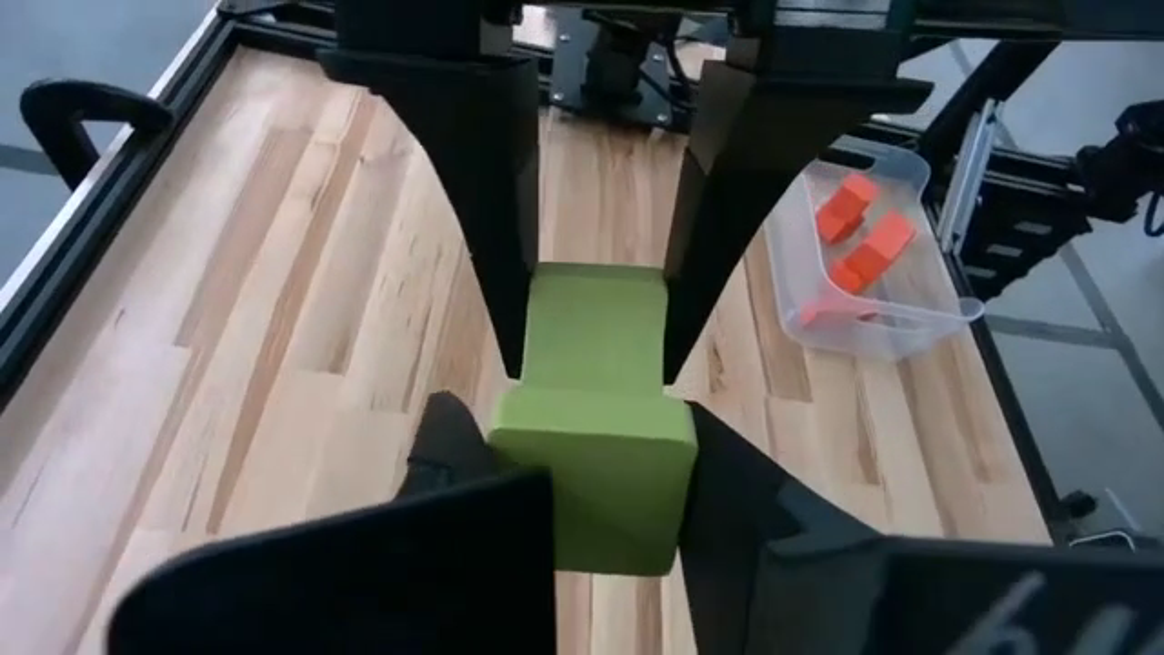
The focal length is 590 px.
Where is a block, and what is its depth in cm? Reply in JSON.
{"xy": [592, 428], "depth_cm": 8.3}
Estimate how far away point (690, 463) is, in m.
0.084
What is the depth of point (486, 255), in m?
0.122
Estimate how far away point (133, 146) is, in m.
0.454
